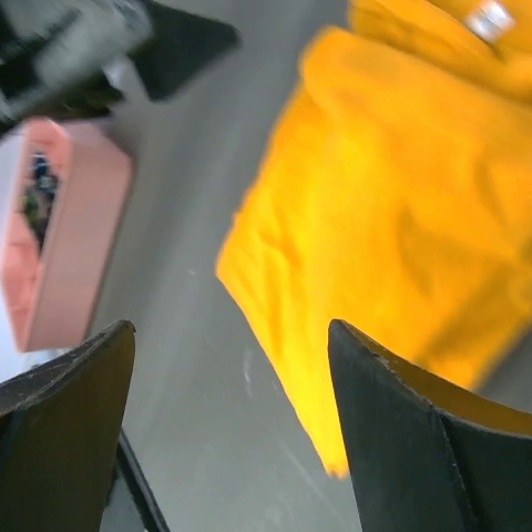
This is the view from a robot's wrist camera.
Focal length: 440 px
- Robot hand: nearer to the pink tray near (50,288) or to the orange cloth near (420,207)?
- The orange cloth
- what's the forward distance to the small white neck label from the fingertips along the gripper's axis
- ~147 mm
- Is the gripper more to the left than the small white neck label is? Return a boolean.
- True
